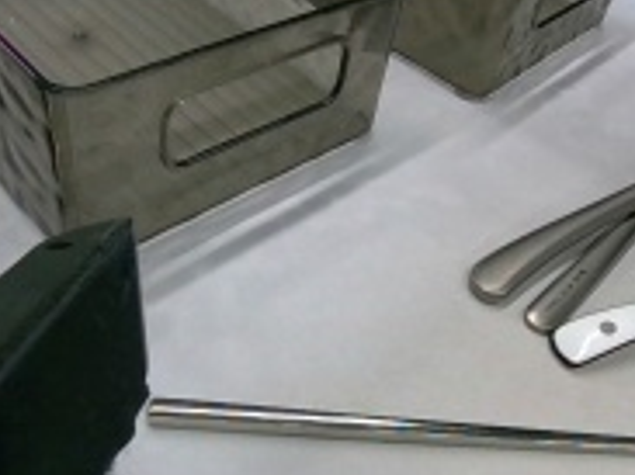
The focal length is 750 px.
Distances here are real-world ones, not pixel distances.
* **the point at <85, 424>–the point at <425, 351> distance:** 18.8 centimetres
* **the point at <421, 29> / the point at <407, 289> distance:** 15.8 centimetres
* **the point at <570, 338> or the point at <26, 8> in front:** The point at <570, 338>
* **depth at the point at <421, 29>:** 37.4 centimetres
* **nearer of the point at <85, 424> and the point at <463, 421>:** The point at <85, 424>
* **the point at <407, 289> distance from lens:** 27.8 centimetres
* **the point at <26, 8> distance from the point at <463, 421>:** 28.9 centimetres
